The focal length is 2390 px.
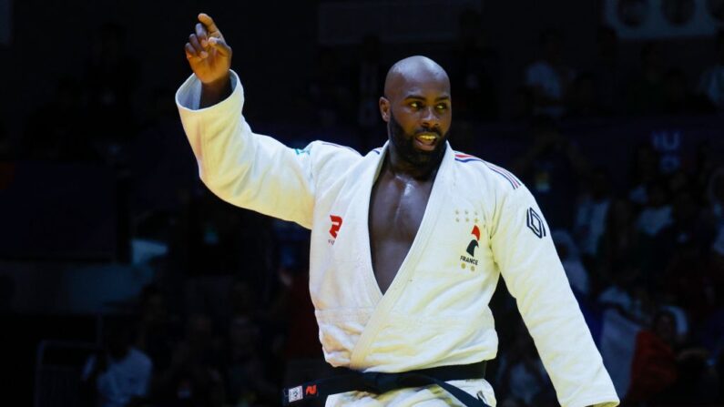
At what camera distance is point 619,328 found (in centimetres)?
1761

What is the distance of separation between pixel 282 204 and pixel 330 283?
0.48 meters

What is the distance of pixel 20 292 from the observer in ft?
67.3

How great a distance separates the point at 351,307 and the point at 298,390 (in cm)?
36

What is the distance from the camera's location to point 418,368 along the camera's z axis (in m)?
7.81

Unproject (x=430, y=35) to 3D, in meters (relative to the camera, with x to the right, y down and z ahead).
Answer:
(0.72, -1.78, 25.27)

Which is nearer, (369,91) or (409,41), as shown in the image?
(369,91)

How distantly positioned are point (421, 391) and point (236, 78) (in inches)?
47.7

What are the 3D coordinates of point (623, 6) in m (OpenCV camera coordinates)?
(2.65, -1.99, 24.14)

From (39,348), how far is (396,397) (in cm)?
1167

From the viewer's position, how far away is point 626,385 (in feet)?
56.5

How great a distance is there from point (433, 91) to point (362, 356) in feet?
3.07

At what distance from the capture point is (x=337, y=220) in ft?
26.9

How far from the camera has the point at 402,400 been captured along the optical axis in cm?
771

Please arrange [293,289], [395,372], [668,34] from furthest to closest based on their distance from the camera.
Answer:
[668,34], [293,289], [395,372]

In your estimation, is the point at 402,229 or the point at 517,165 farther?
the point at 517,165

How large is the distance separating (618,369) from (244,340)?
2976 mm

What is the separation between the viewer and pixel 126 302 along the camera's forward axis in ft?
67.3

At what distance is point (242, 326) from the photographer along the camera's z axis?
1853 cm

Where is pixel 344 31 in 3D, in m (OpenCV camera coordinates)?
(-0.19, -1.86, 25.72)

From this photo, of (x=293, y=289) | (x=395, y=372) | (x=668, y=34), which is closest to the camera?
(x=395, y=372)

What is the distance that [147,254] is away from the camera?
832 inches

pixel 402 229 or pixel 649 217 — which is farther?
pixel 649 217
